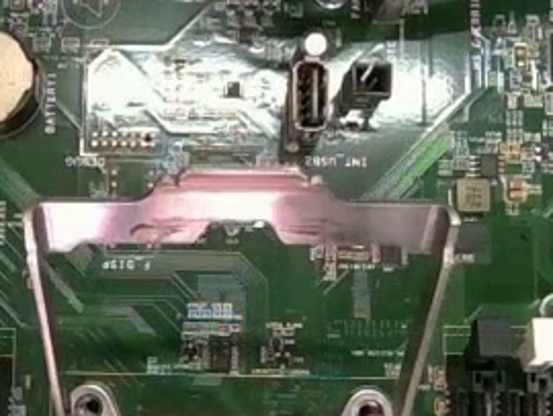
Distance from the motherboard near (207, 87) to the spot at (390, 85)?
3.7 cm.
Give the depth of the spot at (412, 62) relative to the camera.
17.7 cm.
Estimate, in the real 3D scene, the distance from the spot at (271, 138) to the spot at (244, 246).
2.3 cm.
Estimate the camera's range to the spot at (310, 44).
16.2 cm.
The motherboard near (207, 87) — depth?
17.1 cm.
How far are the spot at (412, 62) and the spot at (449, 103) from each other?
1.1 cm.
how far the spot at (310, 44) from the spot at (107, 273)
6.0 cm.
